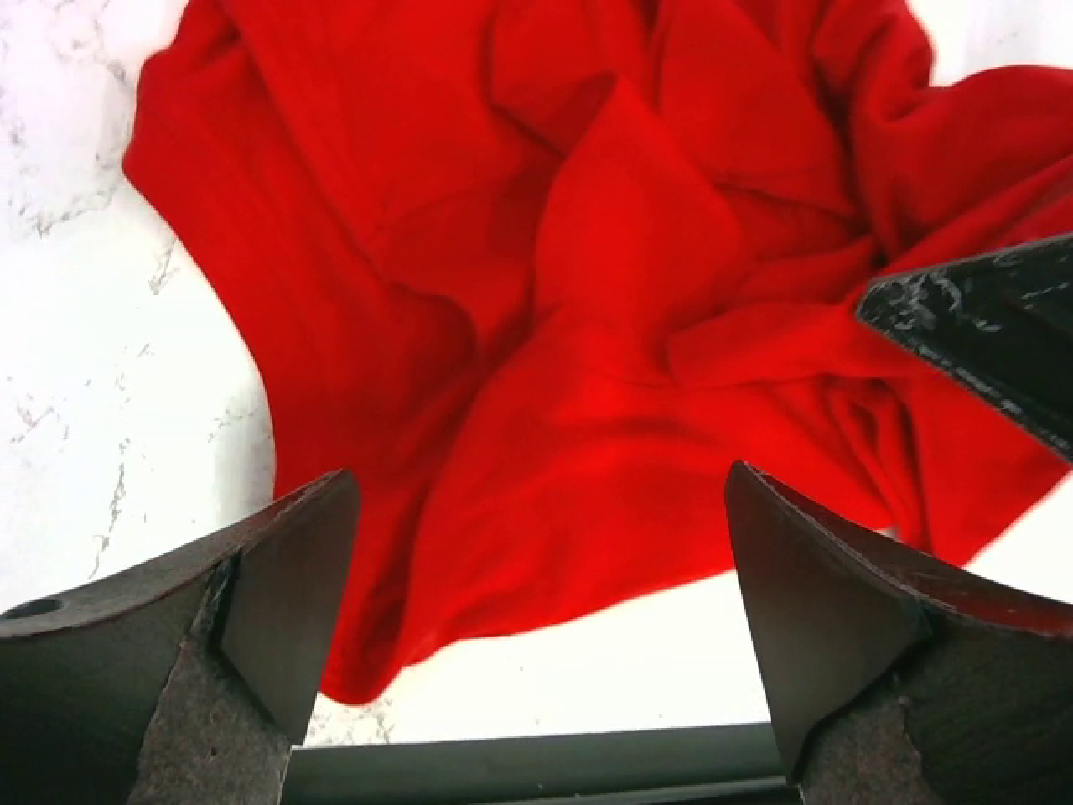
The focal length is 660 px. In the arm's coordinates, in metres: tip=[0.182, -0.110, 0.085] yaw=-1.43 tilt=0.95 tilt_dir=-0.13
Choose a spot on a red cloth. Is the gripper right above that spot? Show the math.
Red cloth: at (539, 255)
Where the gripper would land: (477, 469)
Error right in the picture ≈ 0.020 m
Error up in the picture ≈ 0.067 m
Picture right, in the arm's axes = (cos(yaw), sin(yaw)) = (cos(-1.43), sin(-1.43)) = (0.140, -0.990)
Picture up, in the arm's axes = (-sin(yaw), cos(yaw)) = (0.990, 0.140)
Move = error right × picture right + error up × picture up = 0.020 × (0.140, -0.990) + 0.067 × (0.990, 0.140) = (0.069, -0.010) m
New position = tip + move = (0.182, -0.110) + (0.069, -0.010) = (0.251, -0.120) m
Distance to move = √(0.069² + (-0.010)²) = 0.070 m
Lined up (within 0.02 m)? 0.070 ≥ 0.02, so no
